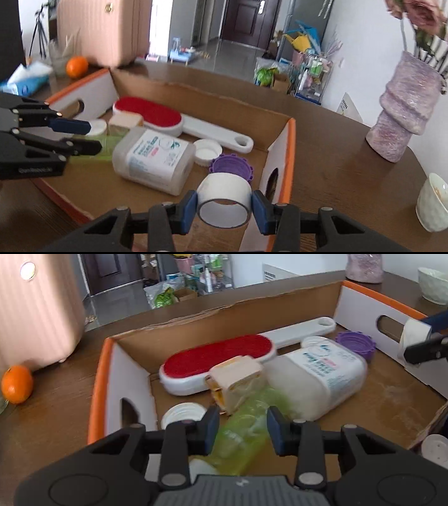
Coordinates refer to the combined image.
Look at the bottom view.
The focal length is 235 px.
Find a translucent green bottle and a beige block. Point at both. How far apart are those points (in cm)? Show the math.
Translucent green bottle: pixel (245, 436), depth ≈ 14.4 cm
Beige block: pixel (237, 382), depth ≈ 19.6 cm
Gap in the image plane ≈ 2.9 cm
Depth gap = 19.6 - 14.4 = 5.2 cm
Total distance = √(gap in the image plane² + depth gap²) = √(2.9² + 5.2²) = 6.0 cm
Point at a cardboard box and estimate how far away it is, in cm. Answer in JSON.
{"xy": [232, 320], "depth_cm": 27.4}
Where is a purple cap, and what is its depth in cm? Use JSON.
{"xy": [356, 343], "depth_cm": 25.9}
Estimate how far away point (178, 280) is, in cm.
247.0
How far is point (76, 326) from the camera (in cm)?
33.0
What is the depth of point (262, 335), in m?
0.275
